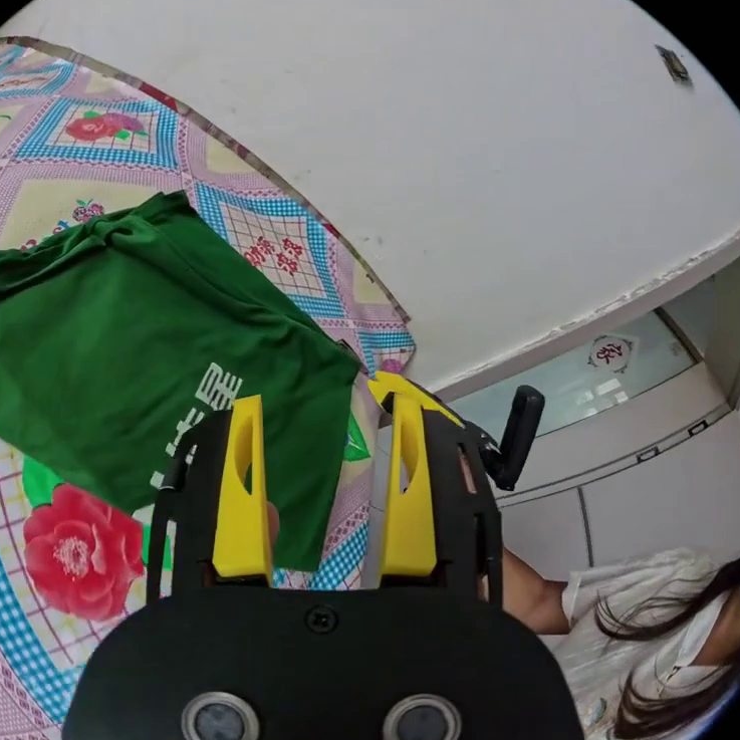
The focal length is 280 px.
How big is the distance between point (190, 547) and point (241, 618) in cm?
2.9

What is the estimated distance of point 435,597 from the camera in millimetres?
46

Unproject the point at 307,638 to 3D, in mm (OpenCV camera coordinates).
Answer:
(-10, 49, 37)

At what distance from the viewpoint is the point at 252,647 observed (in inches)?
1.29

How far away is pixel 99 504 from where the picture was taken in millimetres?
153

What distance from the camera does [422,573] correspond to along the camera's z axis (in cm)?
5.8

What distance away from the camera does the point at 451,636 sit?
3.9 centimetres

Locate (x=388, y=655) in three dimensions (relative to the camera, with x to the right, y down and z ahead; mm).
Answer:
(5, 51, 35)

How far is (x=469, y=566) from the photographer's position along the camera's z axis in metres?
0.059

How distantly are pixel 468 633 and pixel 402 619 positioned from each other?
15 mm

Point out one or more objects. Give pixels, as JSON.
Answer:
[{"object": "green short sleeve", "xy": [116, 354]}]

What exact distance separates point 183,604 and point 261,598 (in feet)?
0.058

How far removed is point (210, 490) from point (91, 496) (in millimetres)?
218

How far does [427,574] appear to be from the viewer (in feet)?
0.191

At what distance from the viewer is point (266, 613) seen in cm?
3.9
